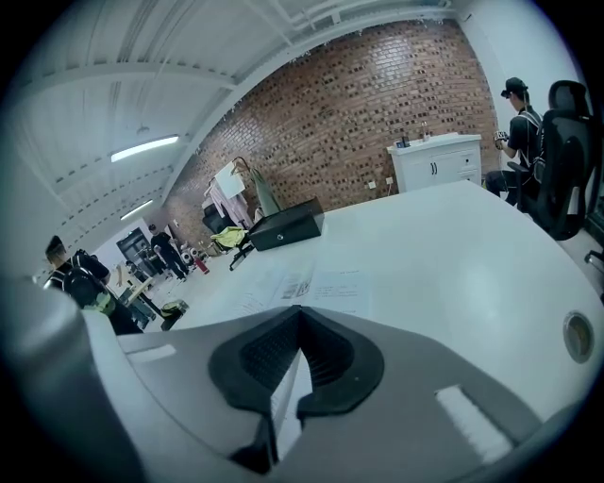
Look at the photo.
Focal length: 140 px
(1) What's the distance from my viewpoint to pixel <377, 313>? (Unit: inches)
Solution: 6.4 inches or so.
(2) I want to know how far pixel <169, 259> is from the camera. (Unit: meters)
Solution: 2.579 meters from the camera.
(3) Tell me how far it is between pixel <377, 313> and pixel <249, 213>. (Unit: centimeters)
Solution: Straight line: 293.5 centimeters.
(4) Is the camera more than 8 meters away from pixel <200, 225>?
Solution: no
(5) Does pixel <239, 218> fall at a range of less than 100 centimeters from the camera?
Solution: no
